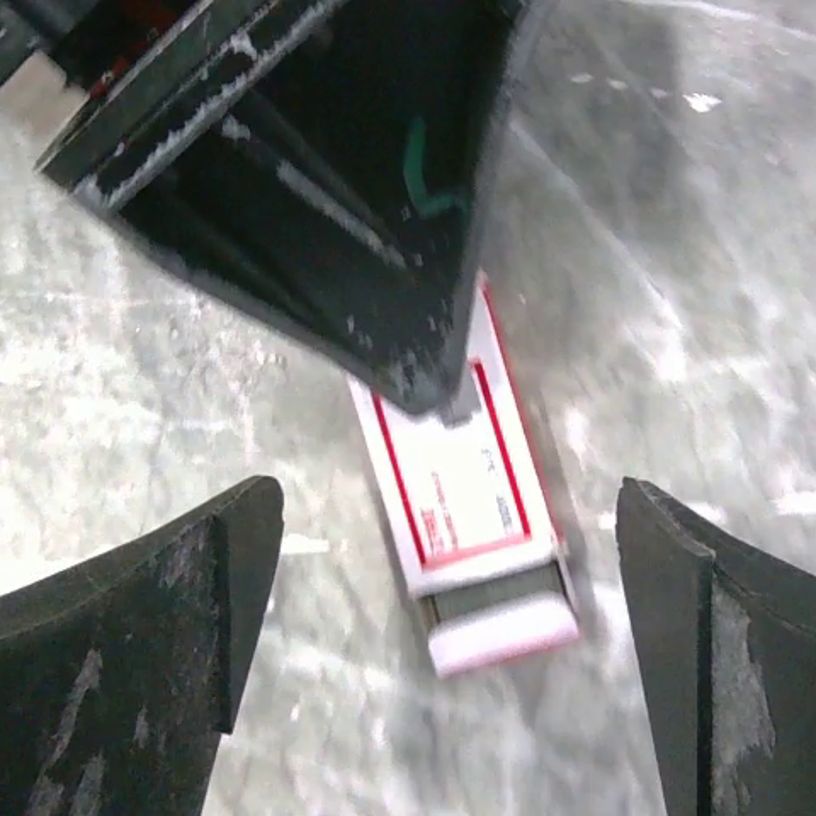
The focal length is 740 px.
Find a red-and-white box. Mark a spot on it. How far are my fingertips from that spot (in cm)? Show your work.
Where the fingertips would meet: at (447, 497), depth ~ 14.9 cm
Red-and-white box: at (464, 497), depth ~ 17.1 cm
Forward = object depth - fingertip depth = 17.1 - 14.9 = 2.2 cm
Right of the fingertips ~ 0.3 cm
Down from the fingertips ~ 0.3 cm
Total distance = sqrt(forward**2 + right**2 + down**2) = sqrt(2.2**2 + 0.3**2 + 0.3**2) = 2.2 cm
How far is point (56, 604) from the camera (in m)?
0.084
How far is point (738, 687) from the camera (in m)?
0.082
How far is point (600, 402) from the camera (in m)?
0.184
